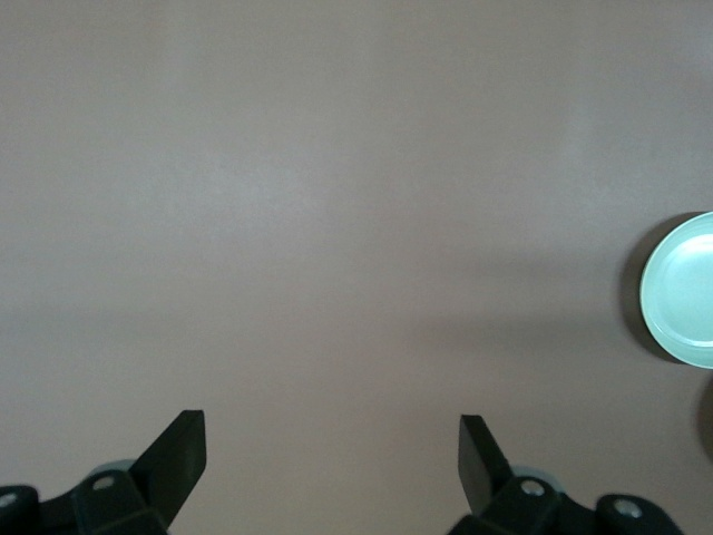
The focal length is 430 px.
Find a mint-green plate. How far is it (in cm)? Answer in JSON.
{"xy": [676, 279], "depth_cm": 54.4}
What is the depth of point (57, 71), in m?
0.561
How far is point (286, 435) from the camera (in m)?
0.600
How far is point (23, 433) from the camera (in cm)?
61.9
